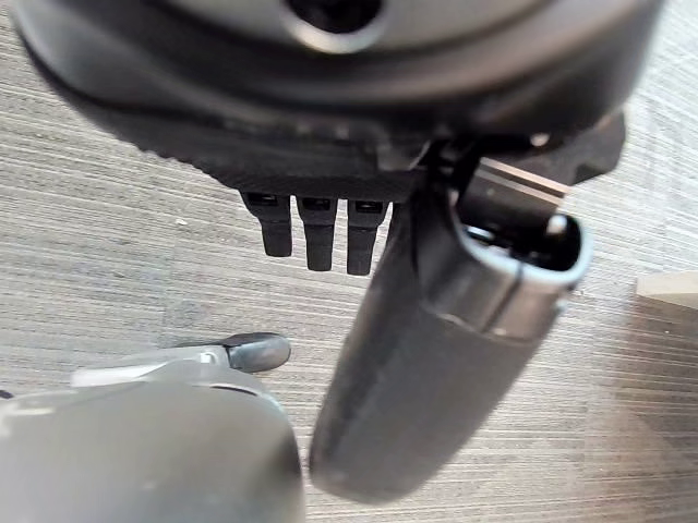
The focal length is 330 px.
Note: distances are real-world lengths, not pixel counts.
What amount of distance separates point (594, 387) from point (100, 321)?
1.05m

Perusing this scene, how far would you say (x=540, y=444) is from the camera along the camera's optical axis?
2.478 feet

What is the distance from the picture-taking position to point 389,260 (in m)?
0.07

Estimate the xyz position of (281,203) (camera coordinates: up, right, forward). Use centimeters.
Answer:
(2.9, -3.2, 13.0)

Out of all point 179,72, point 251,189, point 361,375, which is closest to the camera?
point 179,72

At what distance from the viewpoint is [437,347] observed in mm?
59

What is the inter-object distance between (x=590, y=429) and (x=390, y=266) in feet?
3.22

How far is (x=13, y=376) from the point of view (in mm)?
517

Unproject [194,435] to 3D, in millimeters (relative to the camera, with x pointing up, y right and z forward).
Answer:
(-66, -69, 137)

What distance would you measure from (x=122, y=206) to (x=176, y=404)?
566 mm

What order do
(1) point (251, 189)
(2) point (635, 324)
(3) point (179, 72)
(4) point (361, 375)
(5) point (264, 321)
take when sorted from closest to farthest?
1. (3) point (179, 72)
2. (4) point (361, 375)
3. (1) point (251, 189)
4. (5) point (264, 321)
5. (2) point (635, 324)

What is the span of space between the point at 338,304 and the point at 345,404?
579mm

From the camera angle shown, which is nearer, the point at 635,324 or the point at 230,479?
the point at 230,479

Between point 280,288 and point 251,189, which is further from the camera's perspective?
point 280,288

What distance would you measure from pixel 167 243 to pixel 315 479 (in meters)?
0.60

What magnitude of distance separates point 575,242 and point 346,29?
5.2 centimetres

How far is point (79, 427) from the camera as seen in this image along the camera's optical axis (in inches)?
4.78

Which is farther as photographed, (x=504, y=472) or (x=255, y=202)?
(x=504, y=472)

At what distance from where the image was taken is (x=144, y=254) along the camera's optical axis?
0.57m

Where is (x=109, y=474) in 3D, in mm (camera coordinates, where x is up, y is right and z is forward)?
(-67, -86, 111)

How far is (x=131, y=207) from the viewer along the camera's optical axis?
0.57 m

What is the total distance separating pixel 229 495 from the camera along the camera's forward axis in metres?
0.13

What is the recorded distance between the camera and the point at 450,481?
0.70 meters
